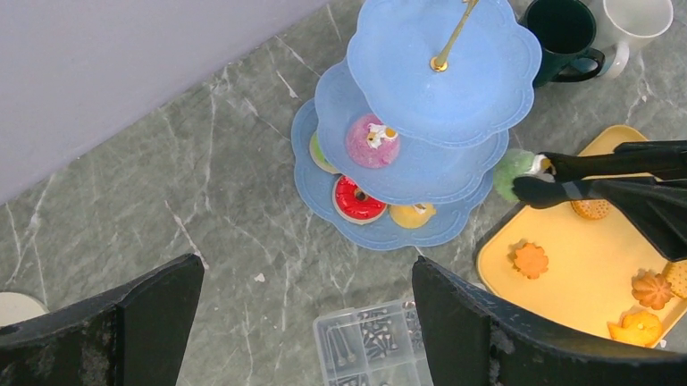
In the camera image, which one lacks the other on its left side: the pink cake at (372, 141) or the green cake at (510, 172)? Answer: the pink cake
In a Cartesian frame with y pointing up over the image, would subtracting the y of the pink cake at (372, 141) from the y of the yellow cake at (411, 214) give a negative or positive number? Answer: negative
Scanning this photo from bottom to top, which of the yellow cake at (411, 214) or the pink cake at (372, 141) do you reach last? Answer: the pink cake
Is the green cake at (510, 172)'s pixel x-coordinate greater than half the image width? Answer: yes
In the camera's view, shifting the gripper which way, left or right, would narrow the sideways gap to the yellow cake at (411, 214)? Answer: right
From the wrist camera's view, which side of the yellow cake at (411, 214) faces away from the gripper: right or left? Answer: right
